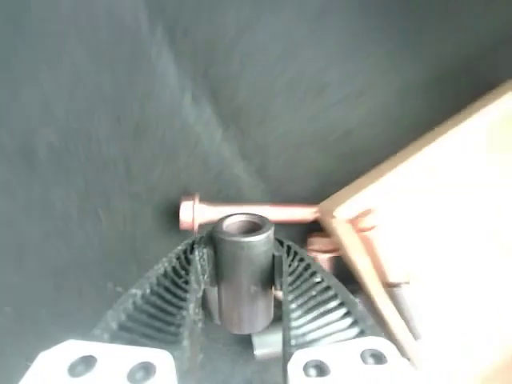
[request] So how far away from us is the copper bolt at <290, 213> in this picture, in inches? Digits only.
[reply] 8.4
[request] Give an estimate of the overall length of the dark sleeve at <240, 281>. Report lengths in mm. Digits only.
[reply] 43
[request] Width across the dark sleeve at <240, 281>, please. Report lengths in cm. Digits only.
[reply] 1.9
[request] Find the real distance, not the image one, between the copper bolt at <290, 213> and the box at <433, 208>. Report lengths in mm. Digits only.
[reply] 93
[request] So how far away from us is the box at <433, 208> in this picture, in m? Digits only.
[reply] 0.231
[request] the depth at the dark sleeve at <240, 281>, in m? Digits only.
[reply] 0.122
